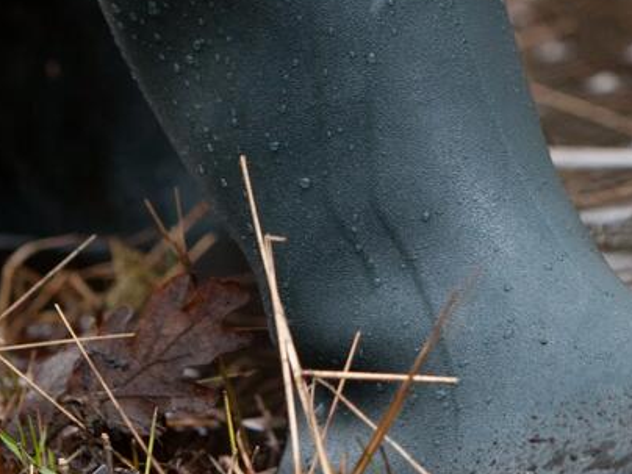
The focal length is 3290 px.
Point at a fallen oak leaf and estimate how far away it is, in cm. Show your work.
Position in the image: (154, 359)
Edge pixels: (44, 416), (252, 299)
Span in the image = √((252 - 44)² + (416 - 299)²) = 239 px
True span ≈ 8.3 cm
Depth = focal length · true span / span in the image = 3290 · 8.3 / 239 = 114.3 cm
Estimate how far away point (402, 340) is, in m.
1.062
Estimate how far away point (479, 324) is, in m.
1.050
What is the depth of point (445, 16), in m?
1.067
